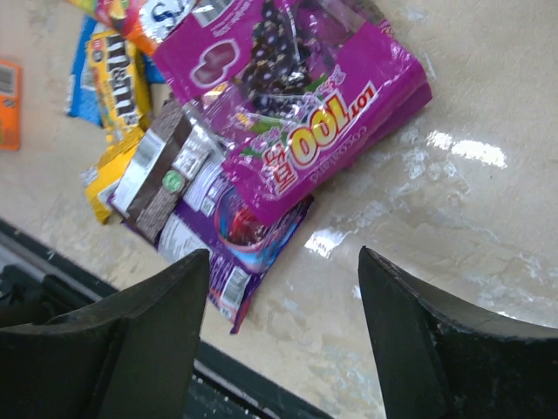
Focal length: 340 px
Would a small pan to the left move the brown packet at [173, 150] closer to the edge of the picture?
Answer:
No.
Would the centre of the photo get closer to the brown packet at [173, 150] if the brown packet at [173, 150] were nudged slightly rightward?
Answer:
Yes.
